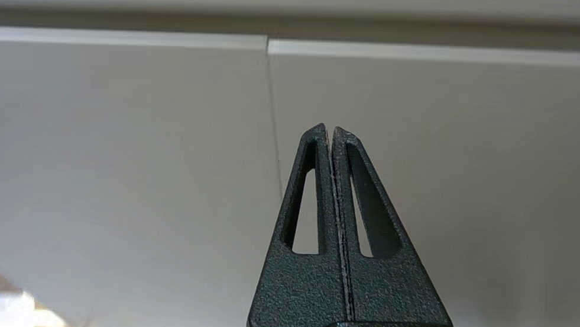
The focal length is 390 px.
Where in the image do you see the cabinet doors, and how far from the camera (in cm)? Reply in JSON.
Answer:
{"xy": [97, 169], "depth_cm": 40.3}

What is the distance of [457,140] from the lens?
31.2 cm

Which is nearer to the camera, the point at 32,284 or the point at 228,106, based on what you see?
the point at 228,106

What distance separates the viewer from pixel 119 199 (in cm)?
44.0

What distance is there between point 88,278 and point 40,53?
0.429 metres

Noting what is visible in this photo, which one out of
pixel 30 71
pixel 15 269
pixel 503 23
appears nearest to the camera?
pixel 503 23

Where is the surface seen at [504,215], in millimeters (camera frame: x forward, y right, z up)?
(377, 213, -52)

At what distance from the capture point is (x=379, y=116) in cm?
30.4

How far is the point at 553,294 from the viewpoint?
48.1 centimetres

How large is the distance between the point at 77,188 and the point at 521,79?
0.443 m

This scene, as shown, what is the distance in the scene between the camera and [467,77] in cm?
26.9

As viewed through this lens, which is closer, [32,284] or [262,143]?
[262,143]

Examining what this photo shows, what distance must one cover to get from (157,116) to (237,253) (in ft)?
0.755

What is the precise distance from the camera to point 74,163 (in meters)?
0.400

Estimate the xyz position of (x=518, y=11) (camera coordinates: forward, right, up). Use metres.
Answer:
(0.239, 0.147, 0.098)

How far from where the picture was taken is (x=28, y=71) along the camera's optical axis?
31.6cm

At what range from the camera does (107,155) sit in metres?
0.383

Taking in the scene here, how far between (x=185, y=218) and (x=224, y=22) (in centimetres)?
25.8
